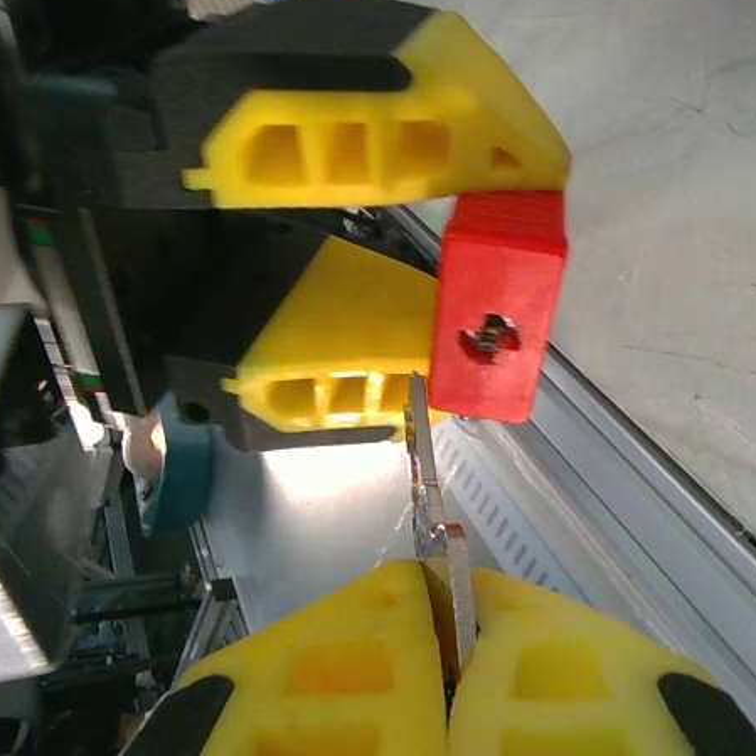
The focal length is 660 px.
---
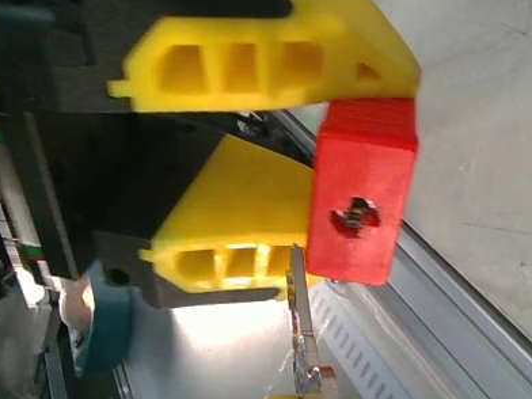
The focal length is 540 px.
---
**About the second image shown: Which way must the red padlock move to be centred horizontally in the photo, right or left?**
Left

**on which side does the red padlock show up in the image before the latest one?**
Right

